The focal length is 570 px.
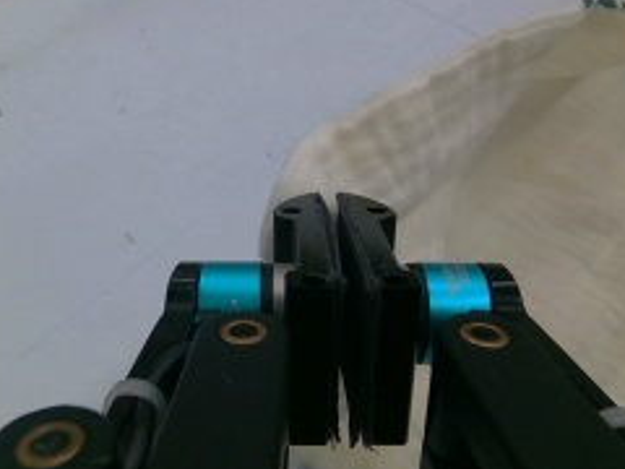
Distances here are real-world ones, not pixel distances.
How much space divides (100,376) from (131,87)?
14.1 centimetres

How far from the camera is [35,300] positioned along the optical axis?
0.619 ft

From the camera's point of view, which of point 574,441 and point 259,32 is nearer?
point 574,441

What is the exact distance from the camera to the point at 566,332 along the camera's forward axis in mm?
187

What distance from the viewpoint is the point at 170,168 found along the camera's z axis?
226mm

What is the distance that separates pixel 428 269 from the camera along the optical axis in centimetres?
8.7

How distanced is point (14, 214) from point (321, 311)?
175mm

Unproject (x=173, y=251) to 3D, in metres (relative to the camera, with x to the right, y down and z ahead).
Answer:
(-0.051, 0.006, 0.202)

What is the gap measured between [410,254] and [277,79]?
11.2cm

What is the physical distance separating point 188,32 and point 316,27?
6.5 cm

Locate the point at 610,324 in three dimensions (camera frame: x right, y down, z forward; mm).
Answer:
(96, 29, 189)

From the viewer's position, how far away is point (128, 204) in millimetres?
215

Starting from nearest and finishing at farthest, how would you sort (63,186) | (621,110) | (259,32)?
(63,186) < (621,110) < (259,32)

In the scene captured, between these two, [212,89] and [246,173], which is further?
[212,89]

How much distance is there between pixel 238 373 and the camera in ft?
0.21

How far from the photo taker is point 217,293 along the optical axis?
85 mm

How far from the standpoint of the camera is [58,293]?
0.19 metres

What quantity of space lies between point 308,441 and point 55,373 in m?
0.12

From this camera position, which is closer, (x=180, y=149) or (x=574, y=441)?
(x=574, y=441)

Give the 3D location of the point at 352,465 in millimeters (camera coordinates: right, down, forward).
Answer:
(11, 63, 157)

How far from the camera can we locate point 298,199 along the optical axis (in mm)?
114

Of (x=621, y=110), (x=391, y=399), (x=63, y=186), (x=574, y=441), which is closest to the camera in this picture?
(x=574, y=441)
